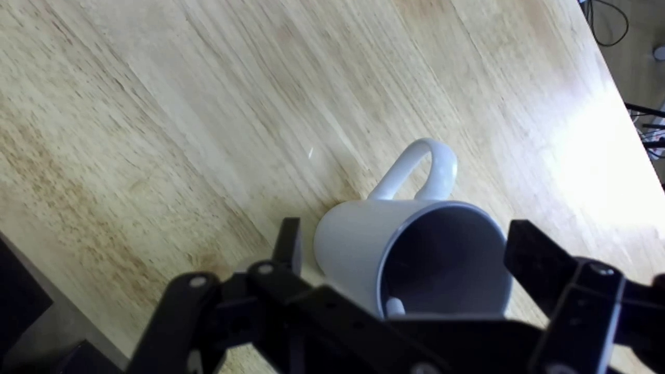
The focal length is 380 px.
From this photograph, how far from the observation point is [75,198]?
0.247 m

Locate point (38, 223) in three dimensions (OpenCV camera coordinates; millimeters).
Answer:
(-187, 22, 241)

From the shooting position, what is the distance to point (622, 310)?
111mm

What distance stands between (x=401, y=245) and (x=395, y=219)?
109 mm

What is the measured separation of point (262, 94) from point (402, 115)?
0.120m

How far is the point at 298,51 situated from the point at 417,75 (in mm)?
106

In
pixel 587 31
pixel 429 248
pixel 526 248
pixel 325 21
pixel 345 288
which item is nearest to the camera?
pixel 526 248

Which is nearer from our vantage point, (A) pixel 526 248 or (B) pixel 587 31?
(A) pixel 526 248

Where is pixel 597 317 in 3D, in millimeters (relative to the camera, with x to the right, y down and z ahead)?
(60, 29, 88)

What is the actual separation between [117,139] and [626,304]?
27.8 cm

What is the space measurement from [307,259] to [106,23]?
21.5cm

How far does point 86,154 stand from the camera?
9.76 inches

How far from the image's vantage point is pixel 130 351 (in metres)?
0.263

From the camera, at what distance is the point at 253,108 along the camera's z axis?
0.928ft

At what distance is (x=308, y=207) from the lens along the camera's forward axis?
30.1 cm

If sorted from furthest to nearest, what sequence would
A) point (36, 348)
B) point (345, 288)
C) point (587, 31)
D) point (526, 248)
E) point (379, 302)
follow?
point (36, 348)
point (587, 31)
point (345, 288)
point (379, 302)
point (526, 248)

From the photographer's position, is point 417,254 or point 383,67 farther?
point 383,67

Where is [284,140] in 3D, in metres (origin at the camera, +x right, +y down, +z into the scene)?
(-0.038, -0.037, 0.292)

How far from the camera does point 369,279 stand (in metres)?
0.188

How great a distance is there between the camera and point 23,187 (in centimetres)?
23.8

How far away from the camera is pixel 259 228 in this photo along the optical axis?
288 mm

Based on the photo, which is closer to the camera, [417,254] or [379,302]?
[379,302]
